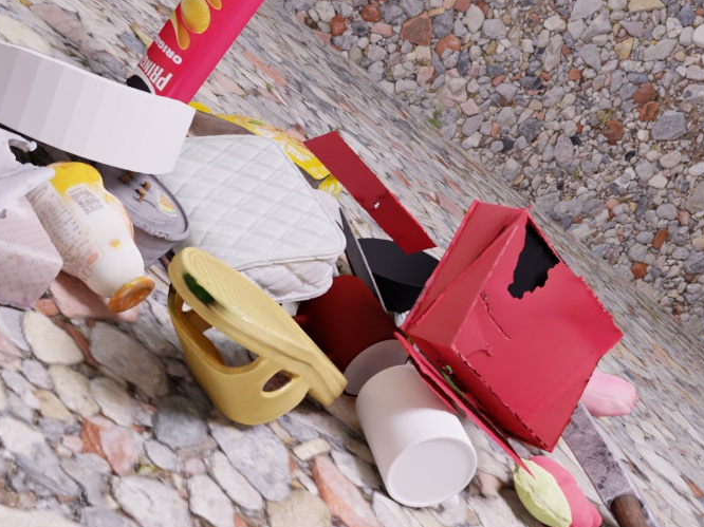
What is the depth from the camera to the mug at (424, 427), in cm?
78.8
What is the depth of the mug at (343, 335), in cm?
85.1
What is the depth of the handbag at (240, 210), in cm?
85.5
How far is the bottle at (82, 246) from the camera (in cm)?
67.4
